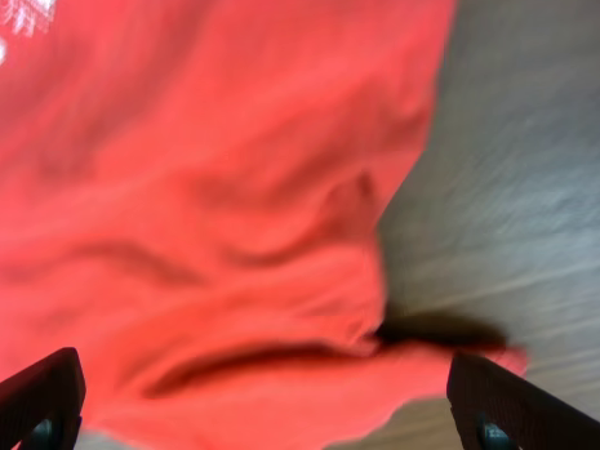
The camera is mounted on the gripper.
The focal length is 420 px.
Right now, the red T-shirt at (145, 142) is 12 centimeters from the gripper tips.
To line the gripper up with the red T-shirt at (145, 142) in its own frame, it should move 5 centimeters to the left and 3 centimeters up.
